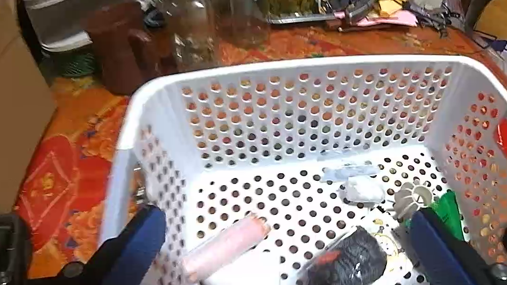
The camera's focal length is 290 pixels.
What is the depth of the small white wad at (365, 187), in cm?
28.1
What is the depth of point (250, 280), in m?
0.21
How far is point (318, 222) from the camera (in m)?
0.26
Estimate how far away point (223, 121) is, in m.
0.25
